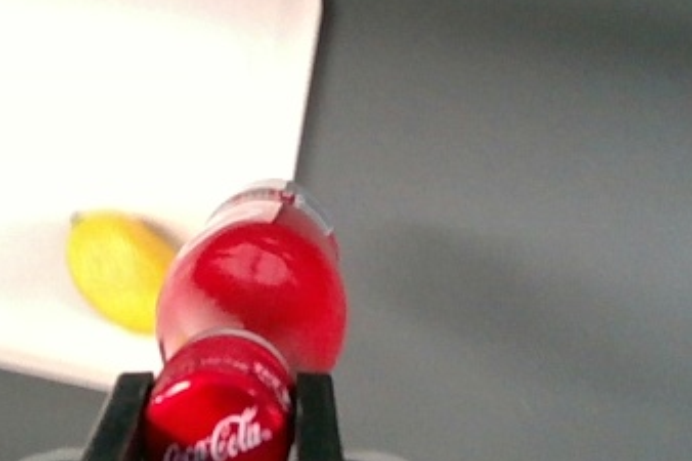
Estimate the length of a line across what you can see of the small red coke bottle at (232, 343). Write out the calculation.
Actual span ≈ 4.3 cm
Opposite edges: (158, 334), (337, 356)
Apparent span = √((337 − 158)² + (356 − 334)²) = 180 px
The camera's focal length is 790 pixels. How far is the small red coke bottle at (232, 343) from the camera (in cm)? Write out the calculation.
Depth = focal length × actual span ÷ apparent span = 790 × 4.3 ÷ 180 = 18.9 cm
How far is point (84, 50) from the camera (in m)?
0.459
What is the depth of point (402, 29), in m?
0.442
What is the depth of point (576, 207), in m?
0.436
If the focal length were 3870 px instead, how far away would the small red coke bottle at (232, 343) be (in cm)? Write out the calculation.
Depth = focal length × actual span ÷ apparent span = 3870 × 4.3 ÷ 180 = 92.5 cm
